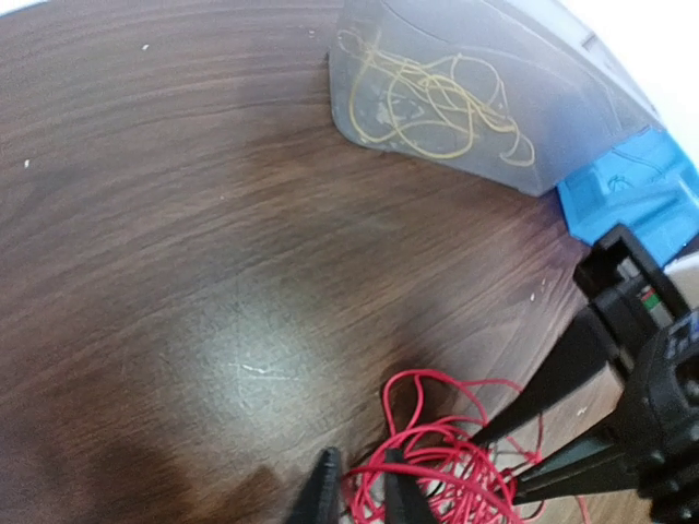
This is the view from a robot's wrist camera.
**Let me know the depth of the spot at pixel 319,392. In centimeters, please. Answer in a sentence.**
The camera is 15.6 cm from the spot at pixel 319,392.

**What's the distance from my viewpoint to the spot at pixel 272,355 in centimeters? Tell me briefly.**
Roughly 15.5 cm.

**Taking 31 cm as the threshold, is the spot at pixel 218,171 beyond it from the camera? (yes/no)**
no

**distance from camera to the spot at pixel 303,168 in centimeters? Tell me briefly.**
20.5 cm, roughly.

**Is the spot at pixel 530,46 less than 6 cm away from where the picture was taken? (yes/no)**
no

